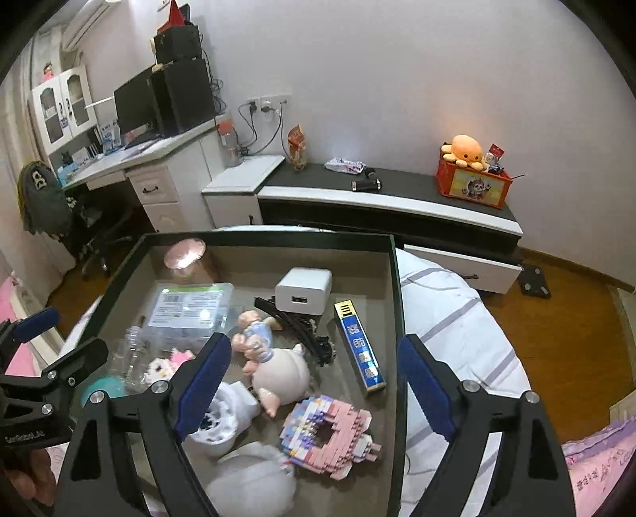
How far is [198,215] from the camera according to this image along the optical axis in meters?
1.08

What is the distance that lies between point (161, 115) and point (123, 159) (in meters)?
0.30

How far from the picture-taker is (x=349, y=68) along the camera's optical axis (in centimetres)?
80.3

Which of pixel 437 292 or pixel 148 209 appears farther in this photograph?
pixel 148 209

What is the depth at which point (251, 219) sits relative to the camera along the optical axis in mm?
1112

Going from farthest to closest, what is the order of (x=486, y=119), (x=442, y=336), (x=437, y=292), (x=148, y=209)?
(x=148, y=209) → (x=486, y=119) → (x=437, y=292) → (x=442, y=336)

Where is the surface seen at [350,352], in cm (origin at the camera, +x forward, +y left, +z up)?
(17.8, -2.8, -6.0)

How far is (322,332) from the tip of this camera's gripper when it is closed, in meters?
0.08

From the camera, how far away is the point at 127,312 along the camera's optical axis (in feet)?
0.70

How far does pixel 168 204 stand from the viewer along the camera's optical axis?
3.118ft

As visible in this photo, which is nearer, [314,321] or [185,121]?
[314,321]

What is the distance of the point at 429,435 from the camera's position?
0.14m

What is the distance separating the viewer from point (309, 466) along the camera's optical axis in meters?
0.12

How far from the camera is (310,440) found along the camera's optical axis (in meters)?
0.13

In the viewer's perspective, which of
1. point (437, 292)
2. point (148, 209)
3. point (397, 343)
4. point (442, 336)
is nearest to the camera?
point (397, 343)

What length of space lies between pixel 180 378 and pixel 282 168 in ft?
4.10

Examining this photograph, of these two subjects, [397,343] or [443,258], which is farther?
[443,258]

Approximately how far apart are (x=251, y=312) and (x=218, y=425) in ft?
0.30

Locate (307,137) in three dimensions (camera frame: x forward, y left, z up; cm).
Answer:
(111.2, 2.9, 68.4)

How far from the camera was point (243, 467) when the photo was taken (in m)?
0.09

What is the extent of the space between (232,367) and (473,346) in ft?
0.69

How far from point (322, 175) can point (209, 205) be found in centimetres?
56.6

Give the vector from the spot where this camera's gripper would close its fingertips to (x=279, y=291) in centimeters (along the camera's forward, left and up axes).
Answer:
(6.5, 2.9, 2.2)

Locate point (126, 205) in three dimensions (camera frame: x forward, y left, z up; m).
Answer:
(1.447, 1.460, 0.521)

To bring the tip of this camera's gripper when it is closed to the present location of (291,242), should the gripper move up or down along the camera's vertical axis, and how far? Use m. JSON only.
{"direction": "up", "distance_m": 0.064}

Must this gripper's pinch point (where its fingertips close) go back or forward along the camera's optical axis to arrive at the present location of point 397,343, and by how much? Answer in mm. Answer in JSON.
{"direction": "forward", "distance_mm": 22}

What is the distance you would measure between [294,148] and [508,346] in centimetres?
115.2
